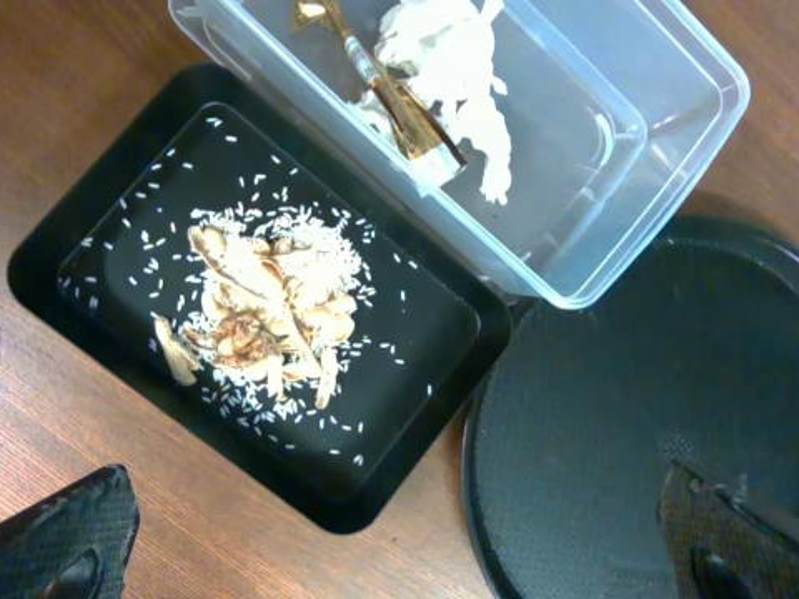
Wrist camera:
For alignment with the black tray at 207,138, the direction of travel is left.
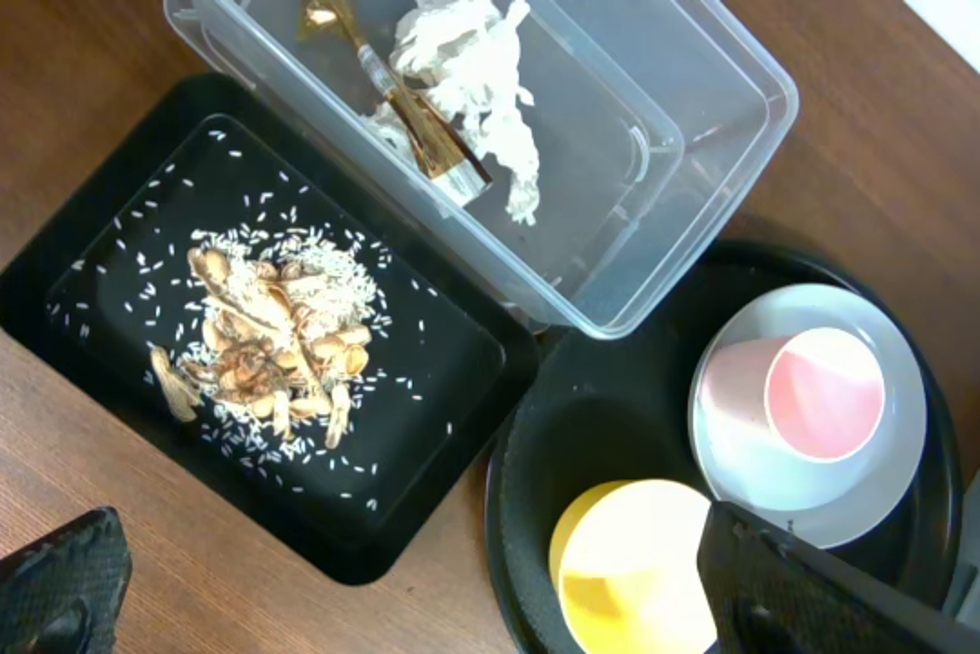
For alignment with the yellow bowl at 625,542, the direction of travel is right.
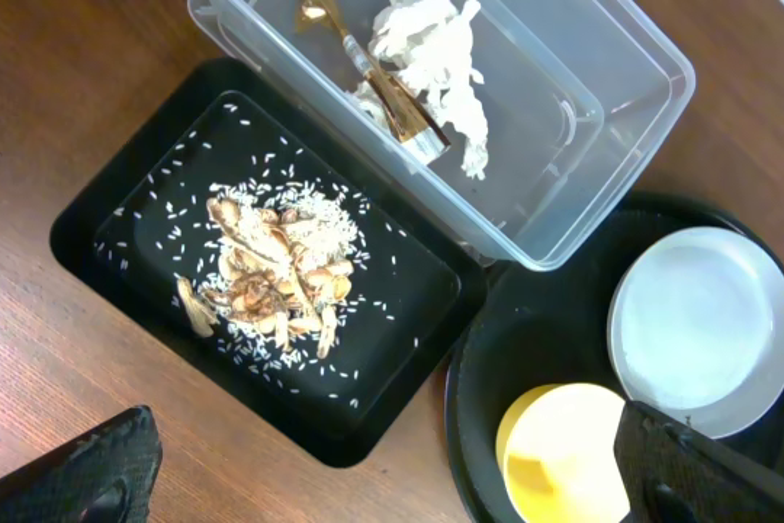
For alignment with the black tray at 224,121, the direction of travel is left.
